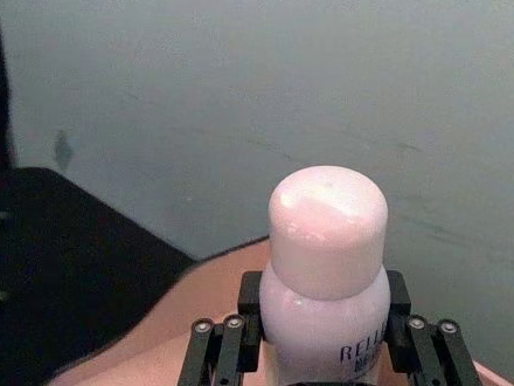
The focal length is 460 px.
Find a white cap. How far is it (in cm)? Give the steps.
Location: (328, 212)
Edges: (328, 166), (328, 298)
Size in pixels = 298 − 166 = 132 px
Real size ≈ 3.7 cm
Depth = focal length × real size ÷ size in pixels = 460 × 3.7 ÷ 132 = 12.9 cm
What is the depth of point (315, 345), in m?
0.129
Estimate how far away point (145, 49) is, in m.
0.573
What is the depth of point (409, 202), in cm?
37.7
